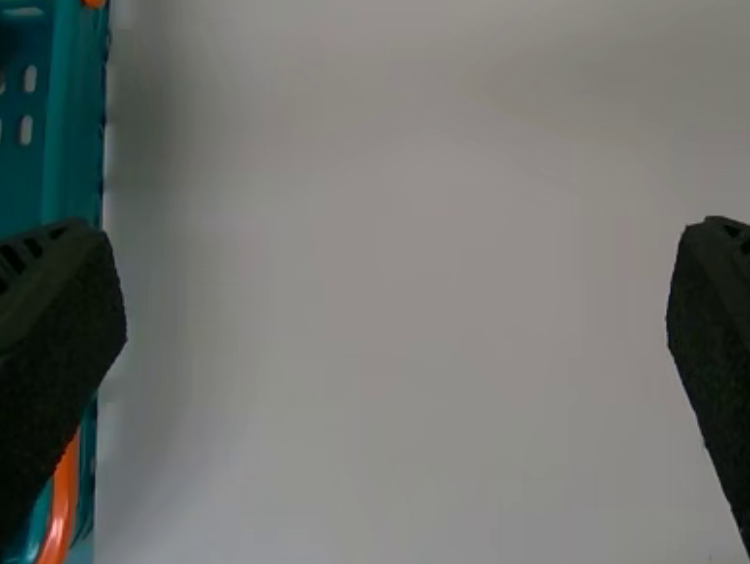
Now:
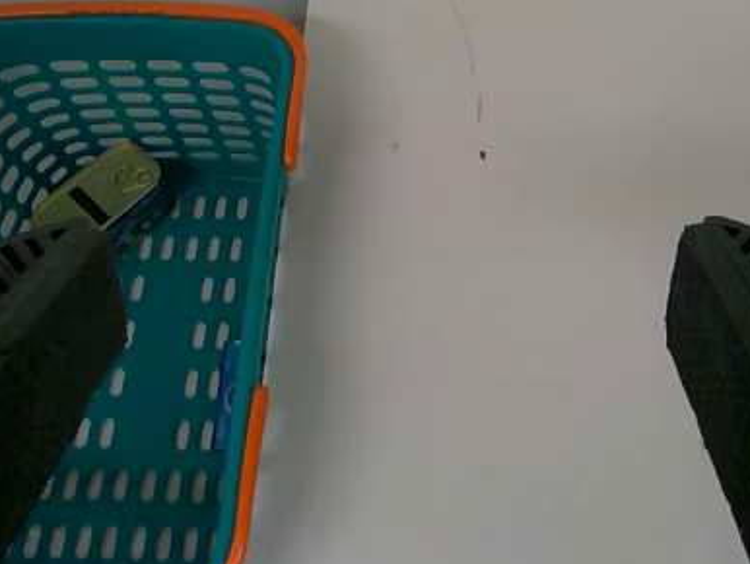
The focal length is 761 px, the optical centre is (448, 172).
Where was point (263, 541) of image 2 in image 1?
[118, 484]
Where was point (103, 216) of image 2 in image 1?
out of view
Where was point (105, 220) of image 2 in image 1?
out of view
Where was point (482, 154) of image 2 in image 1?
out of view
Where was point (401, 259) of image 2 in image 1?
[267, 117]
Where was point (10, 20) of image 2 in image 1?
out of view
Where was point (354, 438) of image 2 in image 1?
[224, 345]
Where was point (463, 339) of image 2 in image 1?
[354, 209]
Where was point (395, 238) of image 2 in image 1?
[258, 90]
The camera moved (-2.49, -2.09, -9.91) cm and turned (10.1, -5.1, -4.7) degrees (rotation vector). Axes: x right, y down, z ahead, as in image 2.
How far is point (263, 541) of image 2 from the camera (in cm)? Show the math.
Same point in image 1: (118, 484)
Lens distortion: small
Without the rotation = (118, 484) rotated by (-10.1, 5.1, 4.7) degrees = (139, 611)
Shift in x = 139 - 263 = -124 px
Pixels from centre = 139 - 448 = -309 px
Depth = (focal length × move right - pixels from centre × move ahead) / shift = (761 × (-2.49) - (-309) × (-9.91)) / (-124) = (-1894.89 - 3062.19) / (-124) = -4957.08 / (-124) = 40.0 cm
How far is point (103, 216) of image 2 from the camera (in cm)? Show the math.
Same point in image 1: out of view, so can't triangulate
Depth by eye ≈ 58.0 cm
